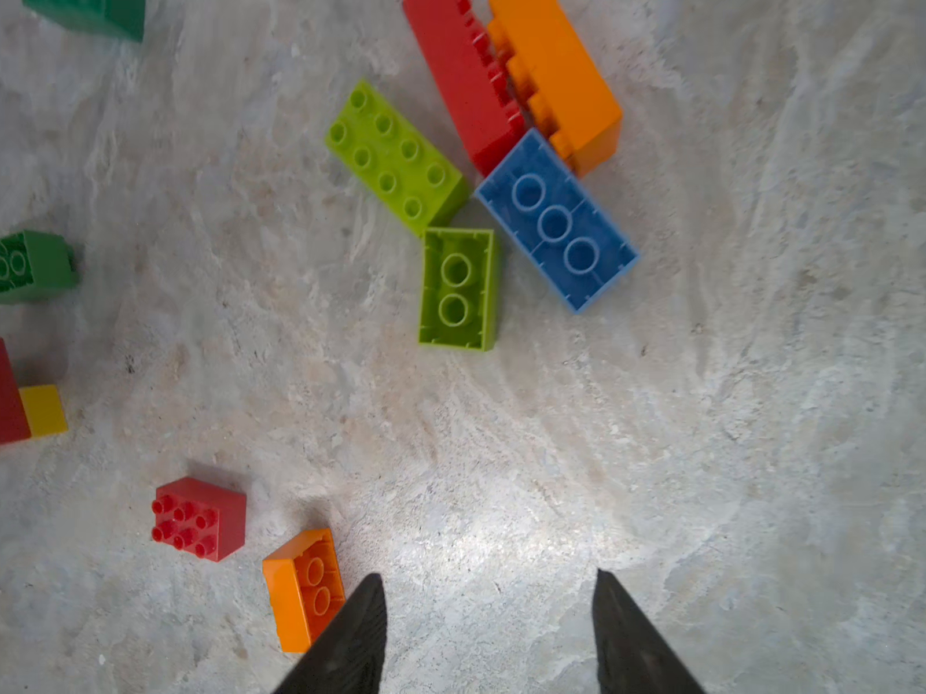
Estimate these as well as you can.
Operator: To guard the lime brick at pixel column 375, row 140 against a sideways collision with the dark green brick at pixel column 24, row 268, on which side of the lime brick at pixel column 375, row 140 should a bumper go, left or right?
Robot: left
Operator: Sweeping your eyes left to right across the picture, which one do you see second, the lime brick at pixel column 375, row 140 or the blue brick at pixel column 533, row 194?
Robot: the blue brick
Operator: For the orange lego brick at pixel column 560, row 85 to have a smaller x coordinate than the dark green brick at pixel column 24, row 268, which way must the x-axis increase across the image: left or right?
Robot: left
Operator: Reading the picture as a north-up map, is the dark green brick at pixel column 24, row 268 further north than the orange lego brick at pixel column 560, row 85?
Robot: no
